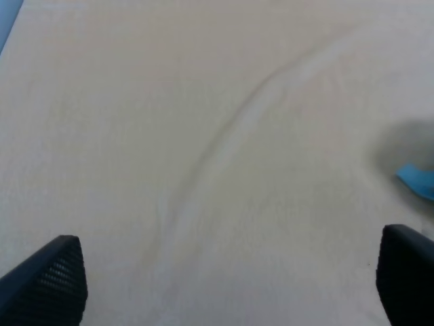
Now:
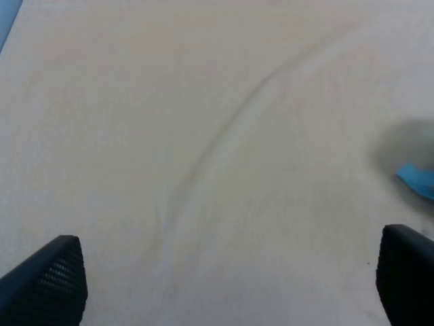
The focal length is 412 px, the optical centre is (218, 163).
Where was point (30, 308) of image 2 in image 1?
on the gripper
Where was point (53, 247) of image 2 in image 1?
on the gripper
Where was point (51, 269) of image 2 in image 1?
on the gripper
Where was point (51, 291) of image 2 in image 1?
on the gripper
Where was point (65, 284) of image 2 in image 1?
on the gripper
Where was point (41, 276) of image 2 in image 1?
on the gripper
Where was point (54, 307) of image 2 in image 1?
on the gripper
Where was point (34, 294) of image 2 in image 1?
on the gripper
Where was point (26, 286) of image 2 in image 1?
on the gripper
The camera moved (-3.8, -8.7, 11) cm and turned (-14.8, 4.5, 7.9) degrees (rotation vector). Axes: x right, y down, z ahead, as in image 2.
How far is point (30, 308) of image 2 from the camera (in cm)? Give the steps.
Match in image 1: it moves with the camera, so can't triangulate
Depth by eye ~ 9.0 cm
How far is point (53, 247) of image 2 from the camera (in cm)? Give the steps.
Match in image 1: it moves with the camera, so can't triangulate
Depth by eye ~ 10.7 cm
